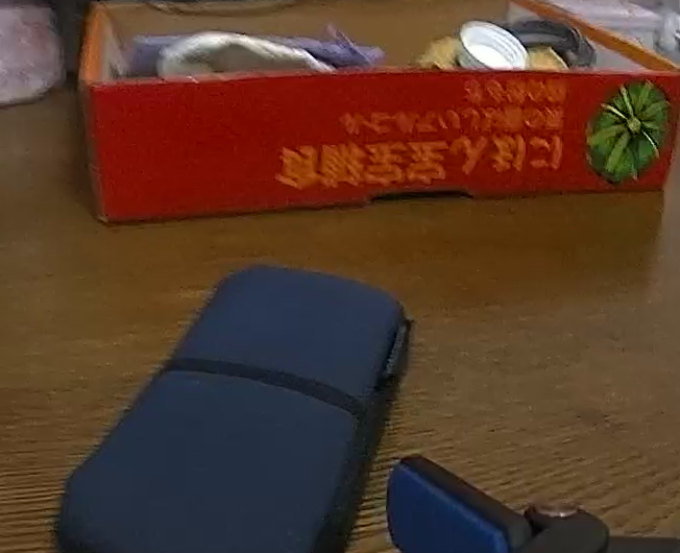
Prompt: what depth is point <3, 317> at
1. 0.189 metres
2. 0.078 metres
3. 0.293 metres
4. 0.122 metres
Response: 3.

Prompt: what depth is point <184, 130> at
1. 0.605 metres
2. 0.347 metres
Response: 2.

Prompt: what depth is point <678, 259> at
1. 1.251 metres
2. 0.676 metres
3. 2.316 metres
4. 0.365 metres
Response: 4.

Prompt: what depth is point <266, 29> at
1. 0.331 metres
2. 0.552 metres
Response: 2.

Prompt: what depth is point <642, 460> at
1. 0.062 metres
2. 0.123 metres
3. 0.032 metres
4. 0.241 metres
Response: 4.

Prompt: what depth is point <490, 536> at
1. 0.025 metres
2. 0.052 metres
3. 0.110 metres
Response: 3.

